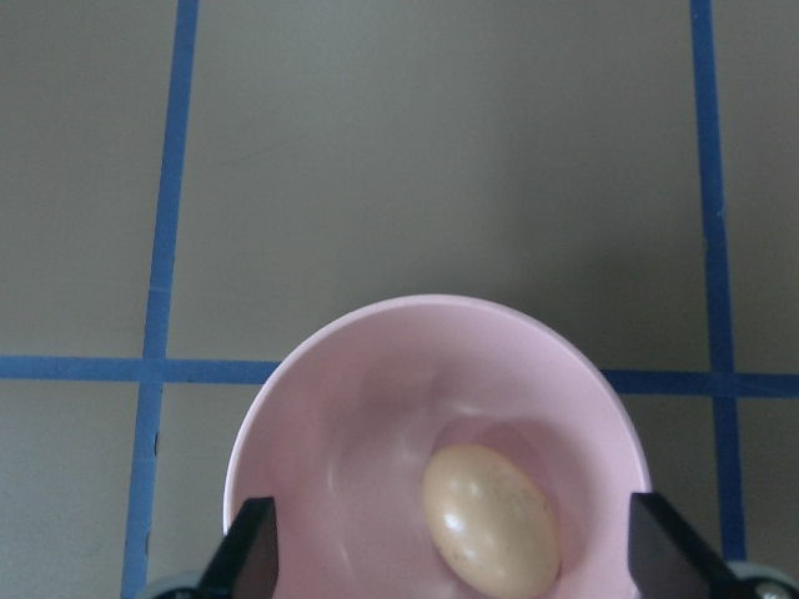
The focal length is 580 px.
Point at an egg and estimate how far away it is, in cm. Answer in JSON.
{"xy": [490, 518], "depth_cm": 20.2}
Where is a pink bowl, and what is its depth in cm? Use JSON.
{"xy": [415, 374], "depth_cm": 22.6}
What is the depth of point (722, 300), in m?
0.24
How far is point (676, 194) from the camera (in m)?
0.25
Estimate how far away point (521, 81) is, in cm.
26.0
